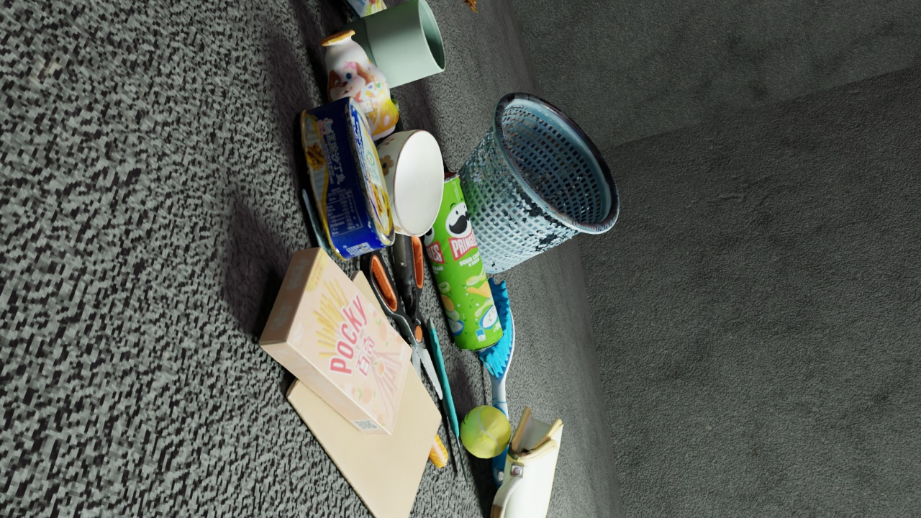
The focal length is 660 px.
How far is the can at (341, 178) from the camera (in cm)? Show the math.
Opposite edges: (327, 104), (365, 254)
Real size parallel to the image plane ≈ 14.2 cm
Size in the image = √((365 − 327)² + (254 − 104)²) = 155 px
Depth = focal length × real size ÷ size in the image = 660 × 14.2 ÷ 155 = 60.5 cm
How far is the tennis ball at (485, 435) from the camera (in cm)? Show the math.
Opposite edges: (485, 404), (485, 458)
Real size parallel to the image plane ≈ 6.9 cm
Size in the image = 458 − 404 = 54 px
Depth = focal length × real size ÷ size in the image = 660 × 6.9 ÷ 54 = 84.3 cm
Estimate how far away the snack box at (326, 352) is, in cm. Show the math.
Opposite edges: (297, 251), (389, 433)
Real size parallel to the image plane ≈ 16.3 cm
Size in the image = √((389 − 297)² + (433 − 251)²) = 204 px
Depth = focal length × real size ÷ size in the image = 660 × 16.3 ÷ 204 = 52.7 cm
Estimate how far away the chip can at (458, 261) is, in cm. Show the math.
Opposite edges: (444, 178), (492, 345)
Real size parallel to the image plane ≈ 23.3 cm
Size in the image = √((492 − 444)² + (345 − 178)²) = 174 px
Depth = focal length × real size ÷ size in the image = 660 × 23.3 ÷ 174 = 88.4 cm
